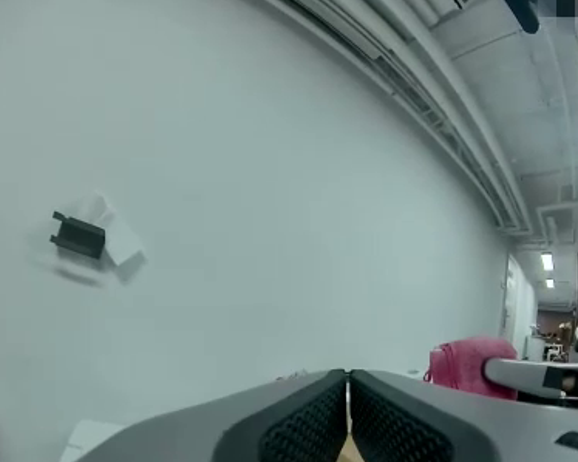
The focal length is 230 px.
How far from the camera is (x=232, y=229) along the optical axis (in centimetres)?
90.3

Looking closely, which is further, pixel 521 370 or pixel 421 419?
pixel 521 370

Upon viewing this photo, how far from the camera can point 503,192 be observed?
181.2 centimetres

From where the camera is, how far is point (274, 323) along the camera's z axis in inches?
36.52

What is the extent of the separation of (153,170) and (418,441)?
0.945m

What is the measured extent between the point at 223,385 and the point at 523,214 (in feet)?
11.027

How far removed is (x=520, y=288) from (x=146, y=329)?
17.374ft

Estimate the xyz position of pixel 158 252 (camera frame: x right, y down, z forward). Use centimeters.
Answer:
(-44.3, 6.5, 77.6)

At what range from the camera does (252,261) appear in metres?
0.924

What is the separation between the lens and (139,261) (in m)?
0.745

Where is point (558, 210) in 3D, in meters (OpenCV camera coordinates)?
(3.363, -0.376, 1.741)

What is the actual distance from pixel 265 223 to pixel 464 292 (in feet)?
6.676

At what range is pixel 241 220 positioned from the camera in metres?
0.923

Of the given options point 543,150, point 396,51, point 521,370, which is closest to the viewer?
point 521,370

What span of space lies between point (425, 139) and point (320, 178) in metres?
1.212

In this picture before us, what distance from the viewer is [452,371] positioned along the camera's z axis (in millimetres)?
180

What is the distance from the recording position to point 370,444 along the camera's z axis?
71 mm

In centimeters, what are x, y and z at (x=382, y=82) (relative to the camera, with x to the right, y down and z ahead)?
(54.7, -97.4, 129.7)

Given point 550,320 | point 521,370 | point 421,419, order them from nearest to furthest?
1. point 421,419
2. point 521,370
3. point 550,320

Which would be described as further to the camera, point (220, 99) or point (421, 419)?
point (220, 99)

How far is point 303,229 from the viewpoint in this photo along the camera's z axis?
104.5 cm

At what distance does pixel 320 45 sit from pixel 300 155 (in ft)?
2.503

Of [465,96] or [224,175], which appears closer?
[224,175]
